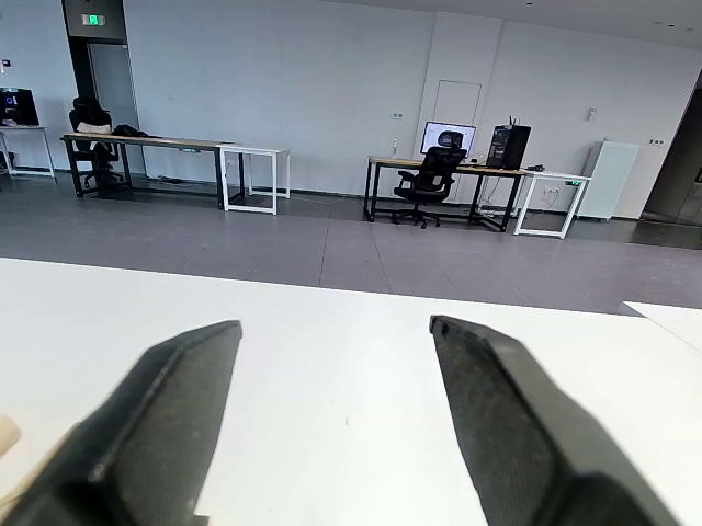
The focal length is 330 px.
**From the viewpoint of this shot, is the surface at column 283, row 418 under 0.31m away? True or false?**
true

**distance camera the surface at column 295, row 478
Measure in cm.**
18.5cm

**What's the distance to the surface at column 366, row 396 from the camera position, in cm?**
24.3cm

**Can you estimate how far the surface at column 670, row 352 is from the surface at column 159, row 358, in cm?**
46.0cm

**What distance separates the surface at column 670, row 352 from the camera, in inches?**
13.3in

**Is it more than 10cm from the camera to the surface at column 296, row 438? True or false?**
true

